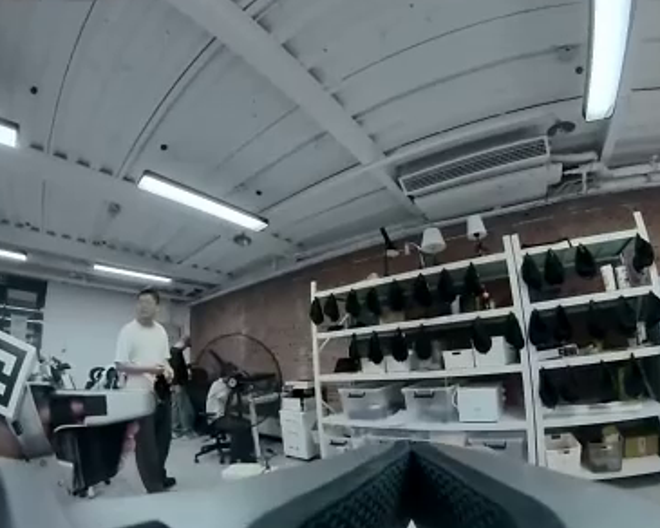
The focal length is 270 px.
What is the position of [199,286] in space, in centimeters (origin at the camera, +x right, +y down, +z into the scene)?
(-298.0, 43.7, 626.7)

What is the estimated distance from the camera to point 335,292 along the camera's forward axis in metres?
3.077

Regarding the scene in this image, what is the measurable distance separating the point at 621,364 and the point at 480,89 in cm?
243.7

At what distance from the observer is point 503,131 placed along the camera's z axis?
6.974 ft

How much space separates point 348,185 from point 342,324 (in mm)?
1641

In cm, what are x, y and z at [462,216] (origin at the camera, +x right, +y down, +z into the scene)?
(150.5, -61.2, 296.6)

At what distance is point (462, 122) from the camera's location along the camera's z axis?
216.2cm

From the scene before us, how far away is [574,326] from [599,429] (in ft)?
3.333

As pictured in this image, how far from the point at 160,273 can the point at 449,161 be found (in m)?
5.510

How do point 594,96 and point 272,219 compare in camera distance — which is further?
point 272,219

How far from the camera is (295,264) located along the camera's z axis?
466.2 centimetres

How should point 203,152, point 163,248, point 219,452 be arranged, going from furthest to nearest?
point 163,248, point 219,452, point 203,152

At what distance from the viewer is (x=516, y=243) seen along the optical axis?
6.199ft

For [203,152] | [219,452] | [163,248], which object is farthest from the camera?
[163,248]

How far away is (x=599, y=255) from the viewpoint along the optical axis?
1.711 metres

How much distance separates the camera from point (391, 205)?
3.540 metres

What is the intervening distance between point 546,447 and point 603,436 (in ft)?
1.634

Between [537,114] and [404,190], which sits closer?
[537,114]

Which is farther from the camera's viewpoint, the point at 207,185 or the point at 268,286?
the point at 268,286

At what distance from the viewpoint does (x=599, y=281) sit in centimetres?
149.8

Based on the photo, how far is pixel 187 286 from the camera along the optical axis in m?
6.318

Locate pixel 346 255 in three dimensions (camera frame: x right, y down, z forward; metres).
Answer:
(0.235, -0.124, 4.118)

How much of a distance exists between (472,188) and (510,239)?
76.9cm
